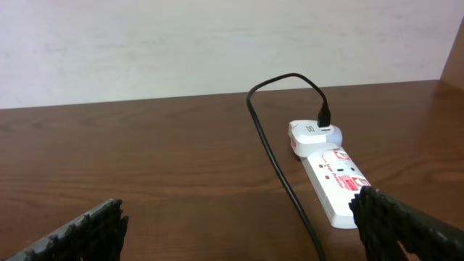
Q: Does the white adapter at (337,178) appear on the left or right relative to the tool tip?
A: right
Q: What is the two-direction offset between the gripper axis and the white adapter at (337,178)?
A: right: 13.7 cm, down: 11.1 cm
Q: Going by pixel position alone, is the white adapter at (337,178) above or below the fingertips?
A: above
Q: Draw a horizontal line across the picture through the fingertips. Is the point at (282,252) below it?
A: yes
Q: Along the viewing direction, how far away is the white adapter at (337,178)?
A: about 30.1 cm
